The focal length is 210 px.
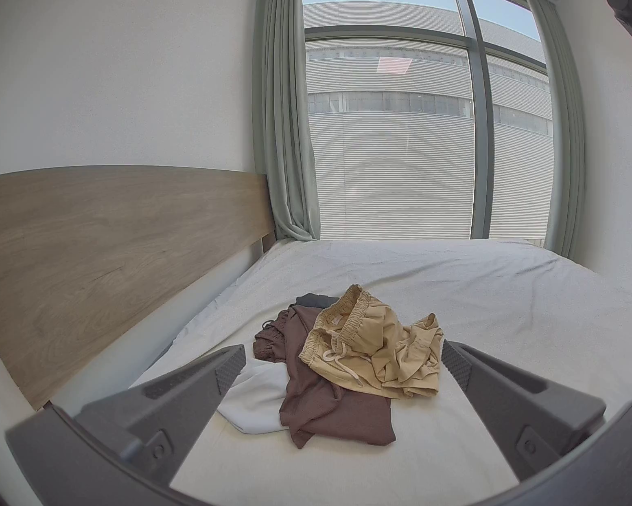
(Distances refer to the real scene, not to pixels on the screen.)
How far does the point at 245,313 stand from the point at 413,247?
1.047 m

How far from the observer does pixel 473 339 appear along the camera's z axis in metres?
0.455

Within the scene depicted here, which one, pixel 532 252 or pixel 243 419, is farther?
pixel 532 252

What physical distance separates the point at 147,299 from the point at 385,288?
77.8cm

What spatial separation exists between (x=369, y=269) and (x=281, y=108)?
1139mm

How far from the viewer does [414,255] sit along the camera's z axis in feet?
3.609

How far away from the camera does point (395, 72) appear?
3.895ft

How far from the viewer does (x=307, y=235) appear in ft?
4.872

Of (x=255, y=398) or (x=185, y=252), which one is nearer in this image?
(x=255, y=398)

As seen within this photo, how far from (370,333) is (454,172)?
1.557 metres

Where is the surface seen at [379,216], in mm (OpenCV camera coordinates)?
(483, -273, 1539)

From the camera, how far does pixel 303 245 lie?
1370 mm

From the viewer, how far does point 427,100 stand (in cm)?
121.6

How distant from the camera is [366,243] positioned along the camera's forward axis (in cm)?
139.2

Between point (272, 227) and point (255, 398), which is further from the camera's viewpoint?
point (272, 227)

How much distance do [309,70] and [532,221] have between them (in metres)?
2.218

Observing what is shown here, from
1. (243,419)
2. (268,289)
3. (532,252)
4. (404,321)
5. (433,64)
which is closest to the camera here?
(243,419)

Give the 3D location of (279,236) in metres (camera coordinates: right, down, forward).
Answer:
(-0.260, -0.119, 1.503)

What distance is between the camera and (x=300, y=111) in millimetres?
1206

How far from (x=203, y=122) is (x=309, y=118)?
873 millimetres

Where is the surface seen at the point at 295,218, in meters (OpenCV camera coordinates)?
(-0.142, -0.238, 1.440)

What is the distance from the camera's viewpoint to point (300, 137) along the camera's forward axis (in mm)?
1260

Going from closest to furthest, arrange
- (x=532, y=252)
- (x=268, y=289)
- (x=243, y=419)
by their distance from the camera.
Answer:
(x=243, y=419) < (x=268, y=289) < (x=532, y=252)
